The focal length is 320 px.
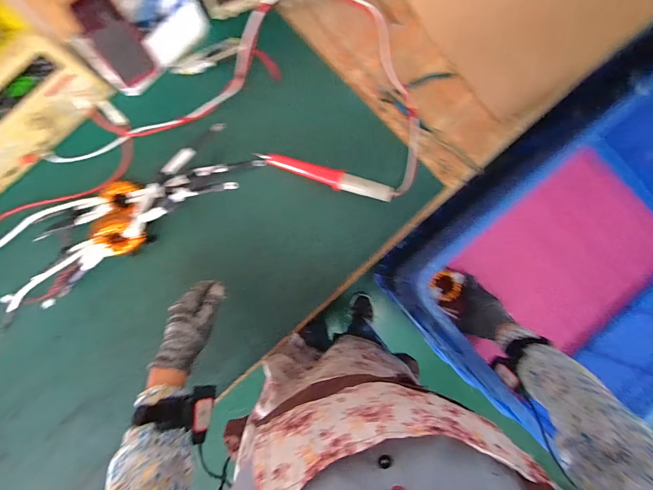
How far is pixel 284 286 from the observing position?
0.681 meters

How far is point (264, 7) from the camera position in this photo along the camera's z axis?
58.4 centimetres

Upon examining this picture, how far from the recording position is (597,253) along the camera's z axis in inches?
29.57

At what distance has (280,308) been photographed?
673 millimetres

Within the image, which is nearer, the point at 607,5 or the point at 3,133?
the point at 607,5

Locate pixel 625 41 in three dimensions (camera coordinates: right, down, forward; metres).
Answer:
(0.487, -0.332, 0.511)

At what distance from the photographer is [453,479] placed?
0.227 metres

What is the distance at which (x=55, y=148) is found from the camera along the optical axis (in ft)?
2.097

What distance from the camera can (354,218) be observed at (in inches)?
26.19

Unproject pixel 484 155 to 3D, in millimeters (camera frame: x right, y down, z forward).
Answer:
(326, -184, 653)

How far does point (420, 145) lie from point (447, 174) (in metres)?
0.080

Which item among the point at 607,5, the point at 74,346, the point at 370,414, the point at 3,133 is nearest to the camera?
the point at 370,414

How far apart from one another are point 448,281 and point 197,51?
69.9 centimetres

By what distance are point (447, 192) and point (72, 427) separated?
885mm

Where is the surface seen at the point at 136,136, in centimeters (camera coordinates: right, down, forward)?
(-37.5, -21.4, 63.5)

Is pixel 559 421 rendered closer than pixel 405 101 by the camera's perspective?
Yes

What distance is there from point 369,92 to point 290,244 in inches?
13.82

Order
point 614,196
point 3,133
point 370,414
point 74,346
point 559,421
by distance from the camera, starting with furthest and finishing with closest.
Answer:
point 614,196 > point 74,346 > point 3,133 > point 559,421 > point 370,414

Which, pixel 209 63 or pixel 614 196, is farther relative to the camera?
pixel 614 196

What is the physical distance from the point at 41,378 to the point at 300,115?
72.6 cm

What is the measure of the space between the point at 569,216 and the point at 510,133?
0.814 ft

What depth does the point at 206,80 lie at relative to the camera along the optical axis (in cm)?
65.0

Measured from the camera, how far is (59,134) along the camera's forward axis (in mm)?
622
